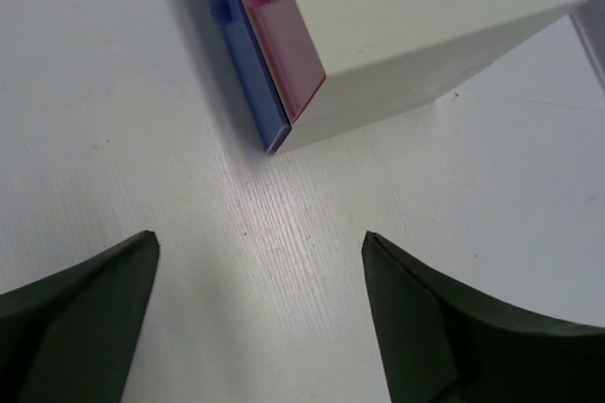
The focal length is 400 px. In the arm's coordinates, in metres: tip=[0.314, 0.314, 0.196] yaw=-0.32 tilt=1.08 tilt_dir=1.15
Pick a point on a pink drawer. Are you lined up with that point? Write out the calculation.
Pink drawer: pixel (287, 45)
Spot straight below the gripper: (227, 257)
Gap right in the picture ≈ 0.022 m
Gap up in the picture ≈ 0.115 m
Picture right, in the arm's axes = (cos(yaw), sin(yaw)) = (cos(-0.32), sin(-0.32)) = (0.949, -0.315)
Picture up, in the arm's axes = (-sin(yaw), cos(yaw)) = (0.315, 0.949)
Move = gap right * picture right + gap up * picture up = 0.022 * (0.949, -0.315) + 0.115 * (0.315, 0.949) = (0.057, 0.102) m
Target = tip + move = (0.314, 0.314) + (0.057, 0.102) = (0.371, 0.416) m
Length of the move = sqrt(0.057^2 + 0.102^2) = 0.117 m
Lined up (within 0.02 m)? 0.117 >= 0.02, so no
